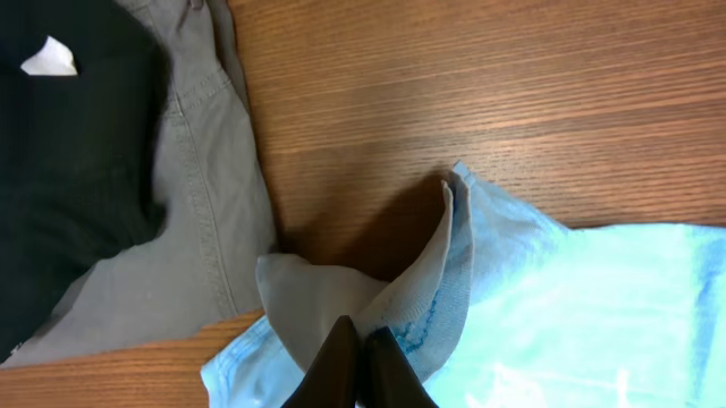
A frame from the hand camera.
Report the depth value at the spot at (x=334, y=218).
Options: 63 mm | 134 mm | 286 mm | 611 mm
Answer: 286 mm
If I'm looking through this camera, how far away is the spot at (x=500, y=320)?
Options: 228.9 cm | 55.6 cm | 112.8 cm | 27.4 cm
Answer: 27.4 cm
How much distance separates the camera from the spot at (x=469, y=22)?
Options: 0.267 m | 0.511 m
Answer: 0.267 m
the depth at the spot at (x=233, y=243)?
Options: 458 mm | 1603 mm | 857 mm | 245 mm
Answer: 245 mm
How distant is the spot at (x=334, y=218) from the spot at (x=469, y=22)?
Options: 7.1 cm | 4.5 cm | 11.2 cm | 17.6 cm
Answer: 17.6 cm
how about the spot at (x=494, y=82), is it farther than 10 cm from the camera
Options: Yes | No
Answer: Yes
